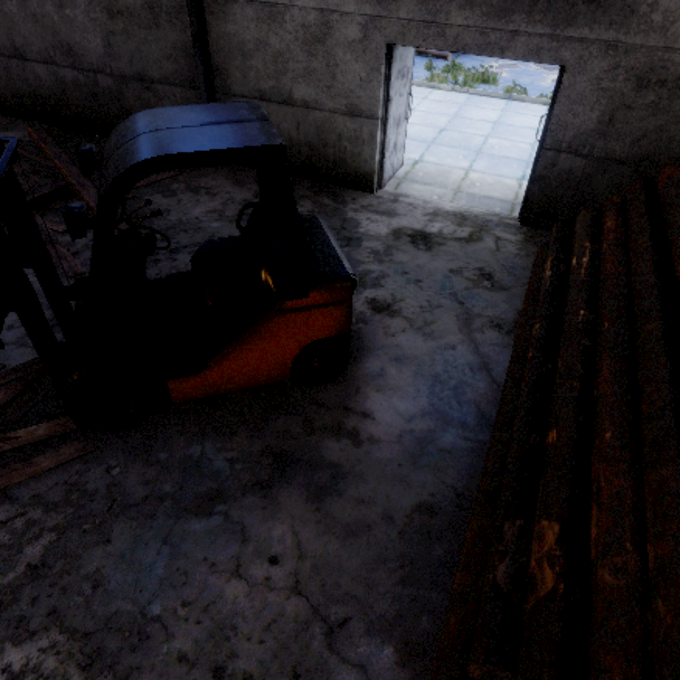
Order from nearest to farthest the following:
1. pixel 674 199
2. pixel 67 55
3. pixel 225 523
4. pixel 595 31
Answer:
pixel 225 523
pixel 674 199
pixel 595 31
pixel 67 55

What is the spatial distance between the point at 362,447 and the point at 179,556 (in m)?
1.69

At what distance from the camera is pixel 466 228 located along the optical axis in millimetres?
7451

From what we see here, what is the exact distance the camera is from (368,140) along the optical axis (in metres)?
7.72

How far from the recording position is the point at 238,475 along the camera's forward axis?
13.8ft

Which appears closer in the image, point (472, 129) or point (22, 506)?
point (22, 506)

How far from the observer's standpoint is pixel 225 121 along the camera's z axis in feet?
12.3

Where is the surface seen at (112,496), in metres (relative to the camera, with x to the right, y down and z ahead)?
(-1.82, 1.25, 4.04)

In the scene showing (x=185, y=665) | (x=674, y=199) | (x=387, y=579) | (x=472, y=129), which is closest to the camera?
(x=185, y=665)

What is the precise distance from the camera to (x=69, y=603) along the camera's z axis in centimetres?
343

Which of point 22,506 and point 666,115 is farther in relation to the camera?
point 666,115

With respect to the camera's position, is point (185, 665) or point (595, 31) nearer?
point (185, 665)

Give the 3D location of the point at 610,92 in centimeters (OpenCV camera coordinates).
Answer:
(338, -309, 610)

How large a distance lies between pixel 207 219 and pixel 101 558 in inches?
201

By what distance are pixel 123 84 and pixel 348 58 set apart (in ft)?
14.3

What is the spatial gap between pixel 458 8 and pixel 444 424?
17.2 feet

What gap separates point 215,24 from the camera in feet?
24.9

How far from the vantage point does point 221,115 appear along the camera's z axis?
3858 mm

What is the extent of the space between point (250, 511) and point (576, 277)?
3850 mm

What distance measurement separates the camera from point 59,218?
7.40 metres

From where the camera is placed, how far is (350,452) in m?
4.39

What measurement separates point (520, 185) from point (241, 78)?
16.8 feet

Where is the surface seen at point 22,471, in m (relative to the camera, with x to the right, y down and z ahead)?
(-2.57, 1.07, 4.11)
